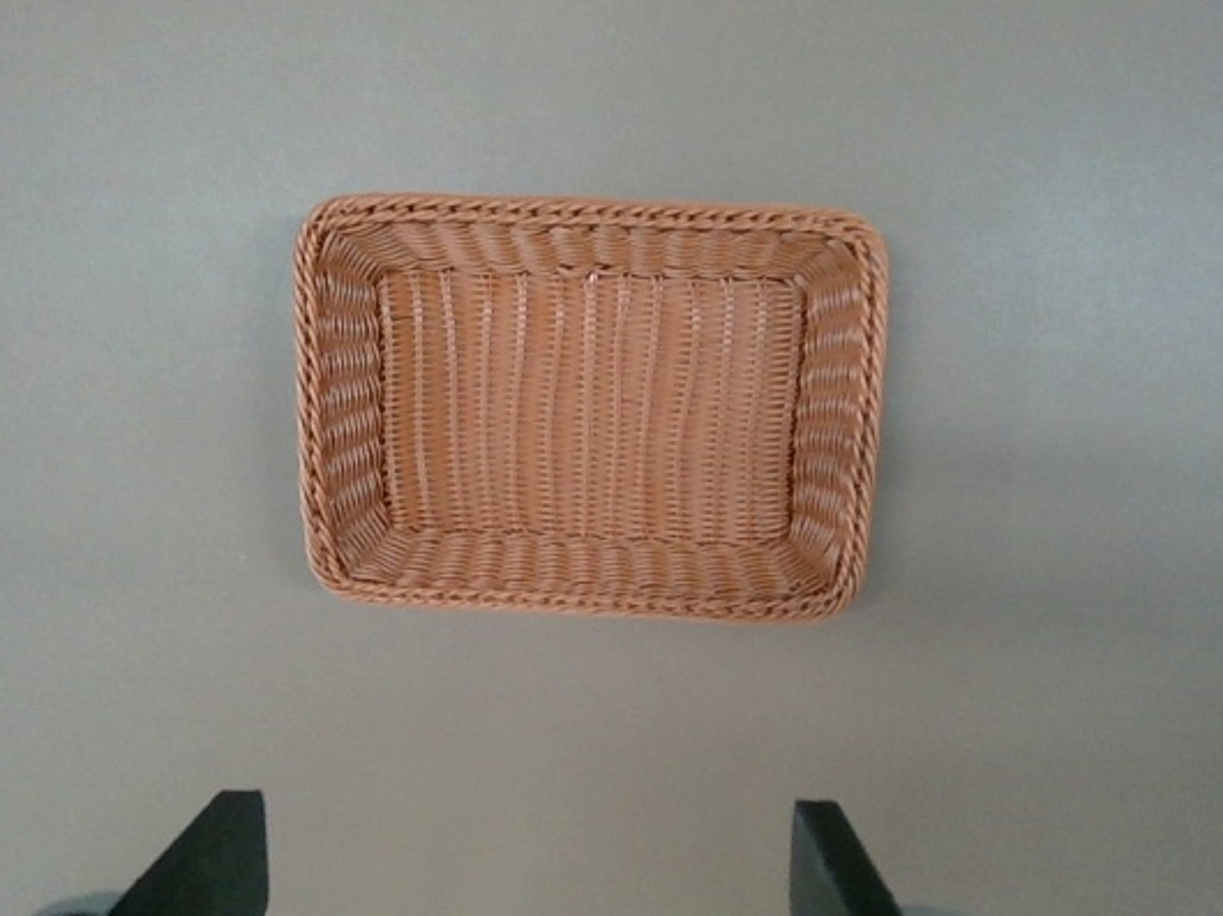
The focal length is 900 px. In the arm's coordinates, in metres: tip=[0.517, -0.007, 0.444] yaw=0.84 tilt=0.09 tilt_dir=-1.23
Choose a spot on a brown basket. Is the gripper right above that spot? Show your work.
Brown basket: at (582, 407)
Where the gripper would land: (598, 496)
Error right in the picture: about -0.009 m
Error up in the picture: about 0.059 m
Picture right, in the arm's axes = (cos(yaw), sin(yaw)) = (cos(0.84), sin(0.84)) = (0.667, 0.745)
Picture up, in the arm's axes = (-sin(yaw), cos(yaw)) = (-0.745, 0.667)
Move = error right * picture right + error up * picture up = -0.009 * (0.667, 0.745) + 0.059 * (-0.745, 0.667) = (-0.050, 0.033) m
Goal = tip + move = (0.517, -0.007) + (-0.050, 0.033) = (0.467, 0.026) m
Distance to move = sqrt((-0.050)^2 + 0.033^2) = 0.060 m
Lined up (within 0.02 m)? 0.060 >= 0.02, so no
